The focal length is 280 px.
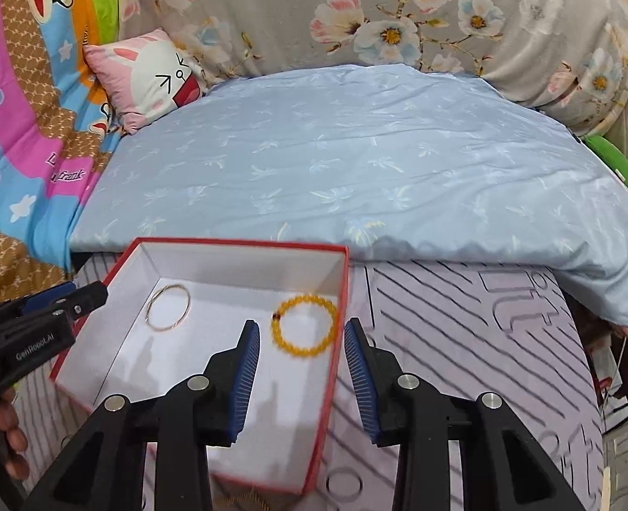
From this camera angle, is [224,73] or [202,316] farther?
[224,73]

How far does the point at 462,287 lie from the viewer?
0.874 feet

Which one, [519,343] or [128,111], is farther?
[128,111]

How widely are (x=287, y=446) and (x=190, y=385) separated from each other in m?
0.150

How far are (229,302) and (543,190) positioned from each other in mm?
481

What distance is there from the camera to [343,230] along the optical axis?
0.955 ft

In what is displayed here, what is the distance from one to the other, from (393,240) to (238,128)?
1.386 ft

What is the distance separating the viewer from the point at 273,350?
0.239 metres

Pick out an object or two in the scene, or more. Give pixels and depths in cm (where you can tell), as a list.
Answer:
- grey striped mat (460,340): 22.6 cm
- thin gold bangle (157,326)
- gold chain (249,508)
- yellow bead bracelet (282,344)

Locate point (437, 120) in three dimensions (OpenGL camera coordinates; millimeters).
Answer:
(270, 290, -527)

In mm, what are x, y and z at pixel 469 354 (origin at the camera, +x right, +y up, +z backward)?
(138, -86, -215)

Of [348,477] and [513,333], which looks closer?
[348,477]

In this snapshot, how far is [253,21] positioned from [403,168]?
2.573 ft

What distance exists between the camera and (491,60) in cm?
66.3

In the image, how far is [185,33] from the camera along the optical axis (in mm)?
706

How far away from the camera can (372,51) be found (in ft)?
2.516

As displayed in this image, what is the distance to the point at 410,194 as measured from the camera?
329 mm

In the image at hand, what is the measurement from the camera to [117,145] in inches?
23.45
